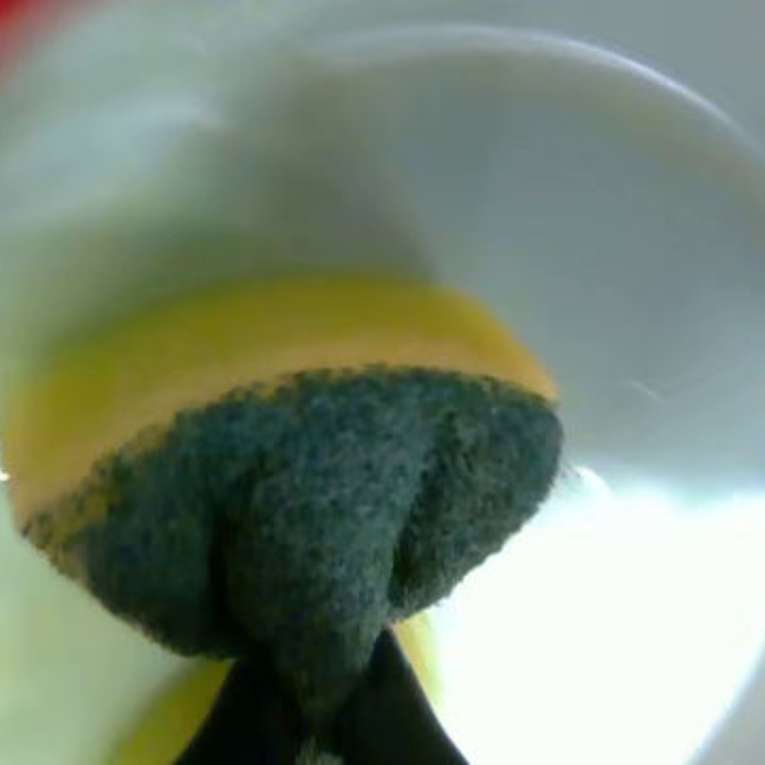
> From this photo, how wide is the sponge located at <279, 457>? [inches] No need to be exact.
2 inches
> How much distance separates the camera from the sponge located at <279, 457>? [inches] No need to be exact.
3 inches
